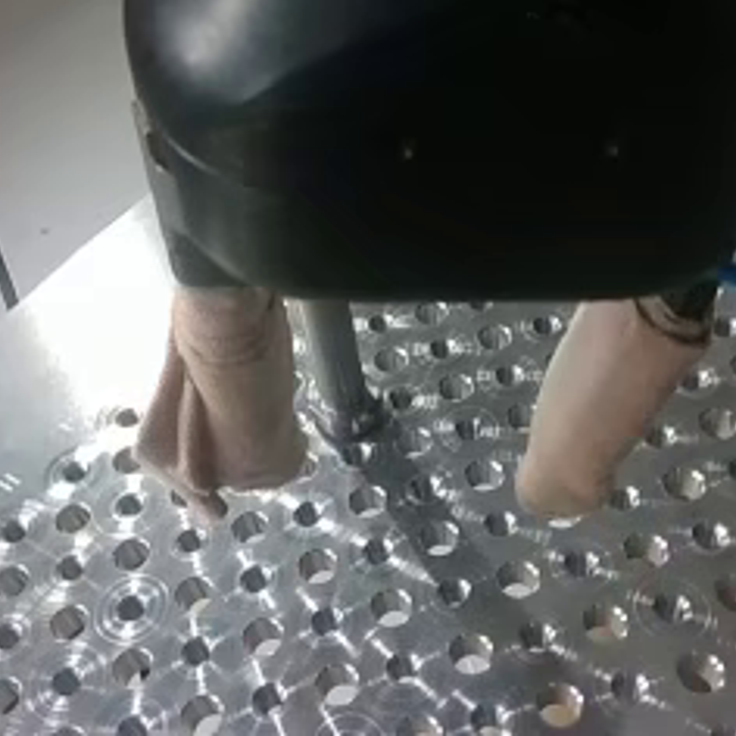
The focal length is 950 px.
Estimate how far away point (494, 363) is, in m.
0.24
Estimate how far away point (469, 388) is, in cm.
24.2
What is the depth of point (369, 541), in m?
0.22
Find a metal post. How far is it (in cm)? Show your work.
Position in the image: (347, 410)
Edges: (313, 374), (361, 362)
Size in the image = sqrt((361 - 313)**2 + (374 - 362)**2) = 49 px
True size ~ 1.2 cm
Distance = focal length * true size / size in the image = 950 * 1.2 / 49 = 23.3 cm
